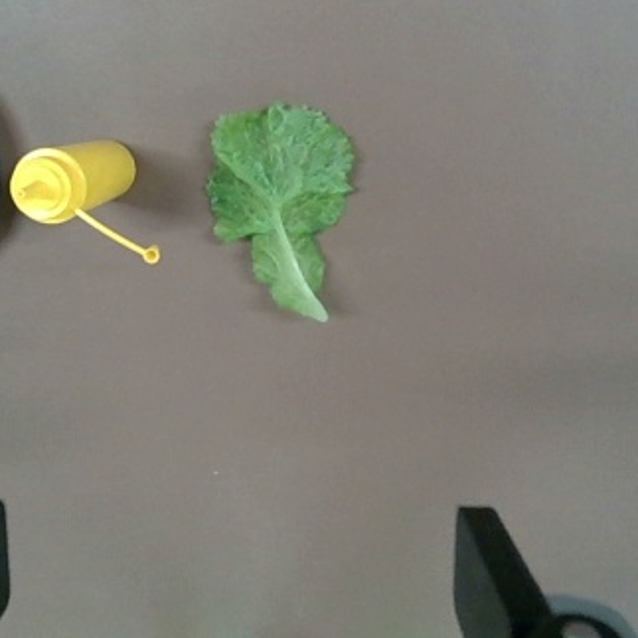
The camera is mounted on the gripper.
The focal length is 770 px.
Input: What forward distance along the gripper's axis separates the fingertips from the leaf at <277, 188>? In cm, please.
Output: ~43.5 centimeters
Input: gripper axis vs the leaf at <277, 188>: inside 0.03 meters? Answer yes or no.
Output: No
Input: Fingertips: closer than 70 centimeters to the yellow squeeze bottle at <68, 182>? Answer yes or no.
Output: Yes
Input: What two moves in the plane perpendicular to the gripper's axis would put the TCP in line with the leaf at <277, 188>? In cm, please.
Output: 0.6 centimeters to the right; 5.4 centimeters up
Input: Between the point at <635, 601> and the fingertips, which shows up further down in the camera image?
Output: The point at <635, 601>
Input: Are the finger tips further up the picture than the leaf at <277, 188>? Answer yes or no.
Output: No
